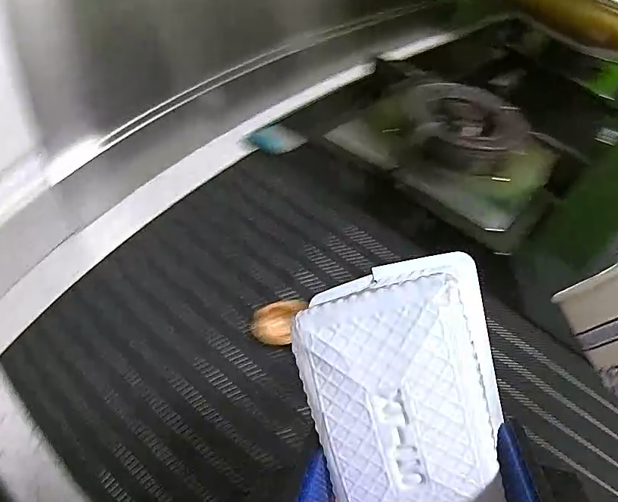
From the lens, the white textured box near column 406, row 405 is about 9.4 centimeters away.
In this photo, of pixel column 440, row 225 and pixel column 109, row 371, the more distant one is pixel column 440, row 225.
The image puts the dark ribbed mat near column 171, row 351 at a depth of 30.6 centimeters.
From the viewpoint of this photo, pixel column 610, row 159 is 46.8 centimeters away.
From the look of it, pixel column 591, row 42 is 50.7 centimeters from the camera.
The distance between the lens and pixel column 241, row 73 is 43.7 centimeters.
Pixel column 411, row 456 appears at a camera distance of 9.3 centimeters.
